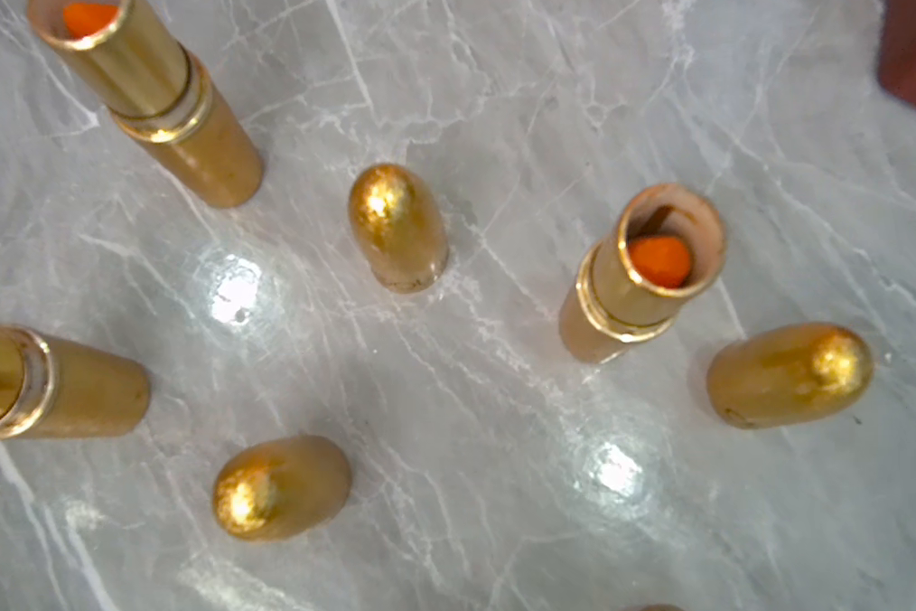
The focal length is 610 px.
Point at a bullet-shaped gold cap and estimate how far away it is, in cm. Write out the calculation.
Location: (788, 376)
Opposite edges: (778, 329), (801, 421)
Size in the image = √((801 - 778)² + (421 - 329)²) = 95 px
Physical size ≈ 1.7 cm
Depth = focal length × physical size / size in the image = 610 × 1.7 / 95 = 10.9 cm
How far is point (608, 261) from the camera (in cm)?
9.4
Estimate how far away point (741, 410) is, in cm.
13.3
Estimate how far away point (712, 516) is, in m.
0.139
